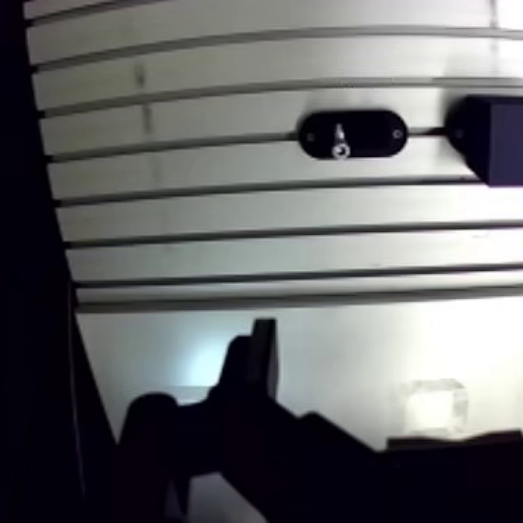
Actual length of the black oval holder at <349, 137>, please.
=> 105 millimetres.
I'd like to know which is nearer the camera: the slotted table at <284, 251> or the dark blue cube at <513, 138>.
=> The dark blue cube.
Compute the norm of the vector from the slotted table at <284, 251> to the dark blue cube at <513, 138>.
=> 258 millimetres.
